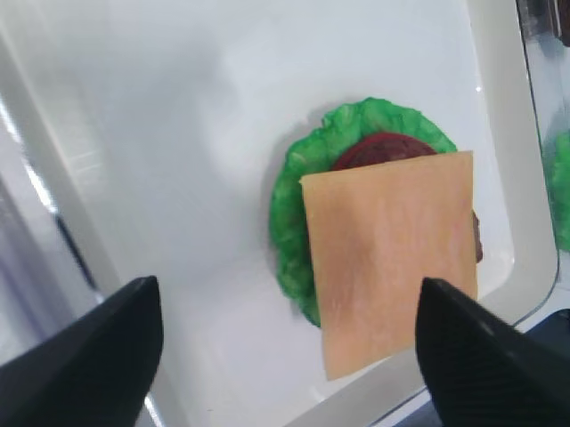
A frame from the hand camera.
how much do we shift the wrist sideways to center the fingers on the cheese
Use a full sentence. Lining my fingers up with the cheese takes a sideways move of 45 millimeters to the right.
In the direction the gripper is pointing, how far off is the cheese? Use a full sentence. In the gripper's forward direction, the gap from the tips to the cheese measures 58 millimeters.
